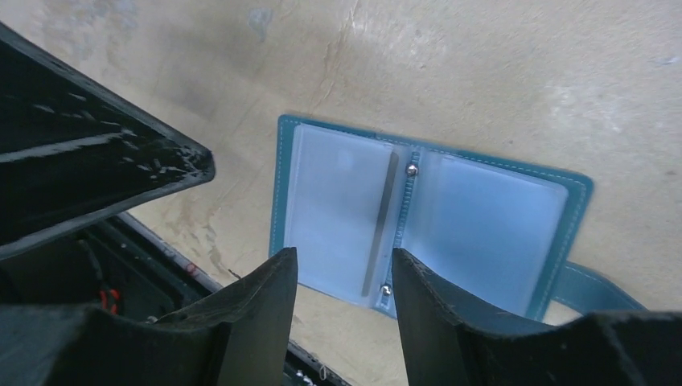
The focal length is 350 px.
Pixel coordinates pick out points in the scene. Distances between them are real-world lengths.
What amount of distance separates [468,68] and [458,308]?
0.390ft

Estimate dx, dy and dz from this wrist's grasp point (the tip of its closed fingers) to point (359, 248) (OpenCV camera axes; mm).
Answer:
(9, 1, 44)

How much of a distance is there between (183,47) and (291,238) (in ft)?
0.454

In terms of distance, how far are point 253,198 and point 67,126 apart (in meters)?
0.127

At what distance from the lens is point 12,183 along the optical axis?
0.097 meters

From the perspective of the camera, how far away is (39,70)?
3.86 inches

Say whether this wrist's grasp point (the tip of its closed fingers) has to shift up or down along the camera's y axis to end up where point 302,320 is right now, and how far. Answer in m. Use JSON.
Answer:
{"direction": "down", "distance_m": 0.057}

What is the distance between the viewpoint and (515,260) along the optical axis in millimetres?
169

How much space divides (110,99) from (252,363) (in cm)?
9.3

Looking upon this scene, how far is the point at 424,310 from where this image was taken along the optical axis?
0.282ft

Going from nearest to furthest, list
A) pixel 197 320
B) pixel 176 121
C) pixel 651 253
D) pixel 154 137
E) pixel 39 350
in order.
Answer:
pixel 39 350, pixel 197 320, pixel 154 137, pixel 651 253, pixel 176 121

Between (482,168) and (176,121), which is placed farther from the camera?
(176,121)

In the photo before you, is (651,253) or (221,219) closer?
(651,253)

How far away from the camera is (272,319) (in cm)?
9.7

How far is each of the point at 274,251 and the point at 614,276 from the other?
181 mm

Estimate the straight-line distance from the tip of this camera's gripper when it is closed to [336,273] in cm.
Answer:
5.7

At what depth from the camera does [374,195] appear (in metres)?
0.181

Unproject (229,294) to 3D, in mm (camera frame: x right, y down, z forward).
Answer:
(-30, 25, 90)

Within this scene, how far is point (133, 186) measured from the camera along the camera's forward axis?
120 mm

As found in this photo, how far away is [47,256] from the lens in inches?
10.39

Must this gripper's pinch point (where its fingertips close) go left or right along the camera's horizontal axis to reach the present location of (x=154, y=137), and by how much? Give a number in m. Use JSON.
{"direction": "left", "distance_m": 0.066}

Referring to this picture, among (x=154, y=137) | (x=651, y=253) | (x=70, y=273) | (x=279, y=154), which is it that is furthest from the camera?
(x=70, y=273)

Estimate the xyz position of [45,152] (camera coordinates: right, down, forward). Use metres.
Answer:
(-0.088, -0.013, 0.101)

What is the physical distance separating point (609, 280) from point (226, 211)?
22.0 centimetres

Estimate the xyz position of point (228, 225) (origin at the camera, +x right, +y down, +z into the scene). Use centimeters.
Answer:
(-8.3, 1.9, 24.2)

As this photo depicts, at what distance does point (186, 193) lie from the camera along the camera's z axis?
0.819 feet

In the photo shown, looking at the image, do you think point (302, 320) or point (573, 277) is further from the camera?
point (302, 320)
